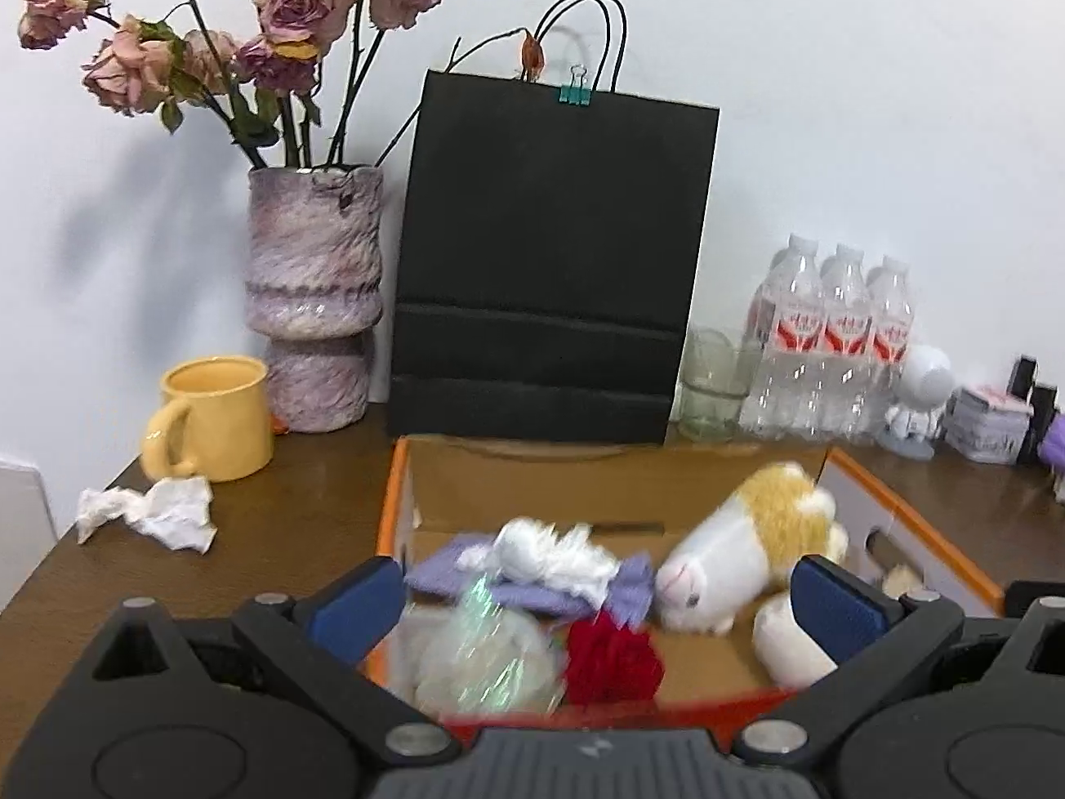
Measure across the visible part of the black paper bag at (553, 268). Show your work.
Real size ≈ 25.1 cm
Opposite edges: (401, 250), (692, 286)
Size in pixels = √((692 - 401)² + (286 - 250)²) = 293 px
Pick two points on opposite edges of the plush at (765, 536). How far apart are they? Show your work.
Real size ≈ 11.8 cm
Opposite edges: (656, 604), (830, 497)
Size in pixels = √((830 - 656)² + (604 - 497)²) = 204 px
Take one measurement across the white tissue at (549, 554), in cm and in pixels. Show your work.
Real size ≈ 6.9 cm
Opposite edges: (495, 538), (615, 574)
Size in pixels = √((615 - 495)² + (574 - 538)²) = 125 px
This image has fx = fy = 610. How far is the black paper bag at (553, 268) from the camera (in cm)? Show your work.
Depth = focal length · real size / size in pixels = 610 · 25.1 / 293 = 52.3 cm
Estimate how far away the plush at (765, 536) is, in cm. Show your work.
Depth = focal length · real size / size in pixels = 610 · 11.8 / 204 = 35.3 cm
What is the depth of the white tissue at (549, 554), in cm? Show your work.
Depth = focal length · real size / size in pixels = 610 · 6.9 / 125 = 33.7 cm
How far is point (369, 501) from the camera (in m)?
0.44
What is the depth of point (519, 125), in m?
0.47
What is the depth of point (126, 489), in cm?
34.6
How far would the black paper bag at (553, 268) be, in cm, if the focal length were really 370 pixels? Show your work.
Depth = focal length · real size / size in pixels = 370 · 25.1 / 293 = 31.7 cm
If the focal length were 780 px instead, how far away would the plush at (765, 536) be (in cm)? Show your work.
Depth = focal length · real size / size in pixels = 780 · 11.8 / 204 = 45.1 cm
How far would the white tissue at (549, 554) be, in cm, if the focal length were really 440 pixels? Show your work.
Depth = focal length · real size / size in pixels = 440 · 6.9 / 125 = 24.3 cm
